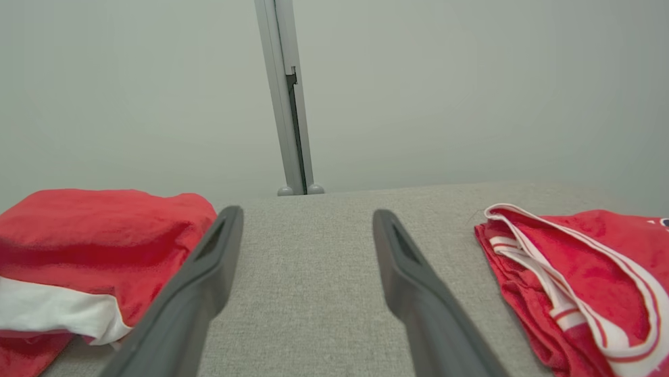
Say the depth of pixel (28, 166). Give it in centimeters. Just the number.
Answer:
76.3
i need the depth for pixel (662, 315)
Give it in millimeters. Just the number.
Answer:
198
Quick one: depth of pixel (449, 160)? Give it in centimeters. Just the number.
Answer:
70.8
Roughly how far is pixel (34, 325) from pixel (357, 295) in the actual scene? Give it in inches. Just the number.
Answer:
8.9
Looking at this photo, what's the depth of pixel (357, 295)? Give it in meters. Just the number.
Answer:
0.264
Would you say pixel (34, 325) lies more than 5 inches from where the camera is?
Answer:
yes
